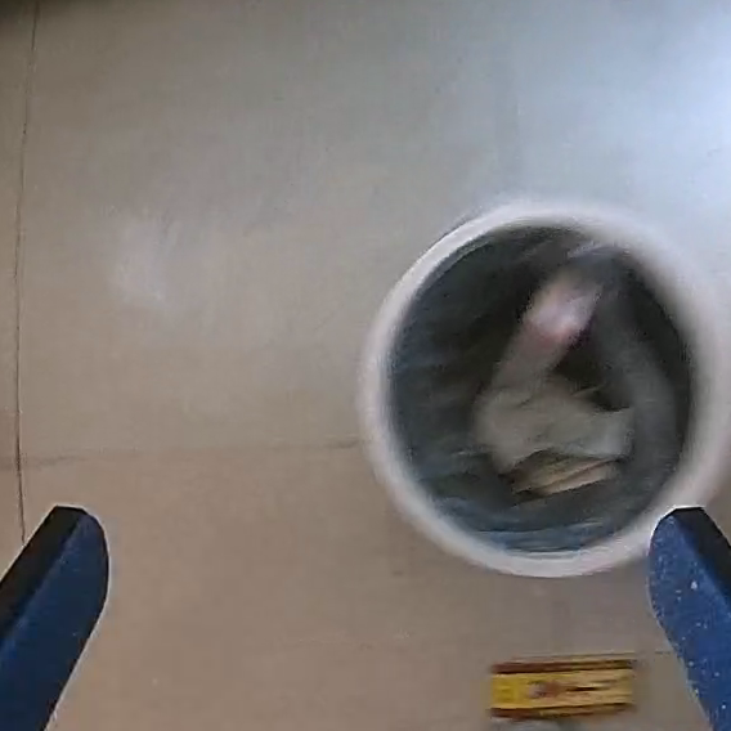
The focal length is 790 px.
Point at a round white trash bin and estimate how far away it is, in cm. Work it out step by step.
Location: (677, 309)
Opposite edges: (416, 526), (683, 258)
Size in the image = √((683 - 416)² + (526 - 258)²) = 378 px
Physical size ≈ 26.0 cm
Distance from the camera = focal length · physical size / size in the image = 790 · 26.0 / 378 = 54.3 cm
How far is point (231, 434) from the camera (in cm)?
81.0
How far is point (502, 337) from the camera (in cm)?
66.6
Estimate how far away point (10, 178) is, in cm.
90.3
